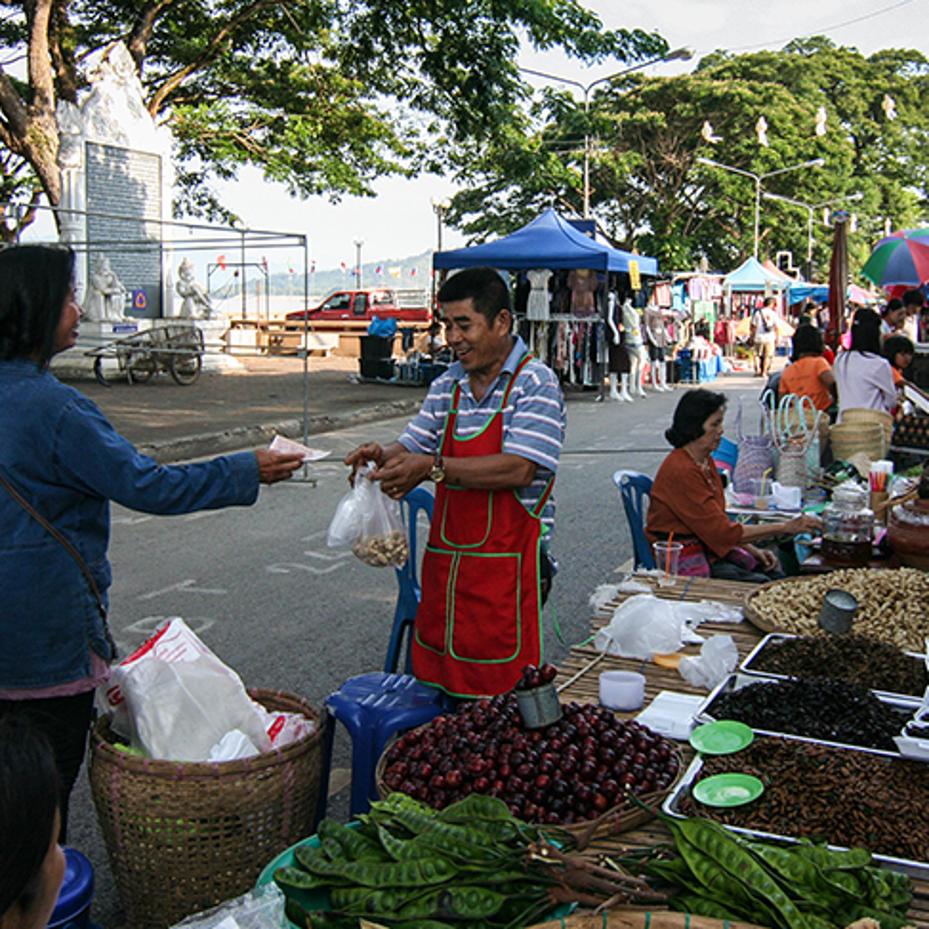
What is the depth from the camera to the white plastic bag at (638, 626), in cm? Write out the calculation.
Edges: (594, 639), (681, 639)
True size across the line of sight ≈ 29.9 cm
Apparent size = 681 - 594 = 87 px
Focal length ≈ 1020 px
Depth = focal length * true size / apparent size = 1020 * 29.9 / 87 = 350.6 cm
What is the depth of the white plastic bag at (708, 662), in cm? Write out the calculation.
Edges: (685, 681), (735, 644)
True size across the line of sight ≈ 19.7 cm
Apparent size = sqrt((735 - 685)^2 + (681 - 644)^2) = 62 px
Depth = focal length * true size / apparent size = 1020 * 19.7 / 62 = 324.1 cm
